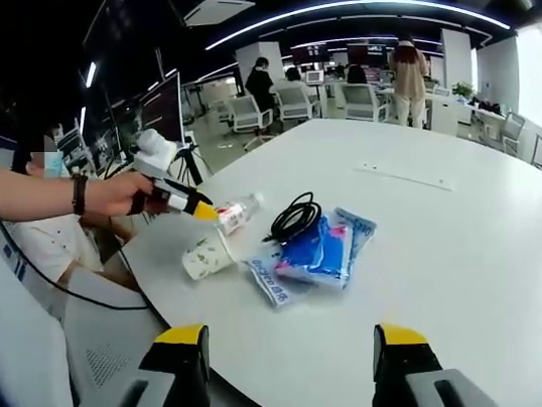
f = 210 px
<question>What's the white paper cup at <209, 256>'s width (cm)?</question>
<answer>about 5.6 cm</answer>
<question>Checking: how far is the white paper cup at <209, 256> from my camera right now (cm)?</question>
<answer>about 32.2 cm</answer>
